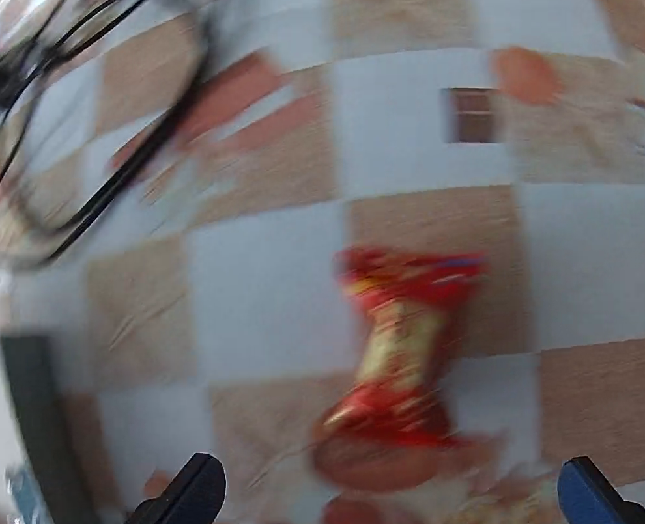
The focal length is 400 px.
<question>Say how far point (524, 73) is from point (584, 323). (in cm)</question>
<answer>11.8</answer>
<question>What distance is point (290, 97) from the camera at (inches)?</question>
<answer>6.9</answer>
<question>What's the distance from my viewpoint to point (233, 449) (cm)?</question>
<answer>16.4</answer>
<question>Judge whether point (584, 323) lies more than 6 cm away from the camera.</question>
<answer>Yes.</answer>
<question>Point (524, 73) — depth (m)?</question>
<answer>0.157</answer>
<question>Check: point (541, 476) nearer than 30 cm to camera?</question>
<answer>Yes.</answer>
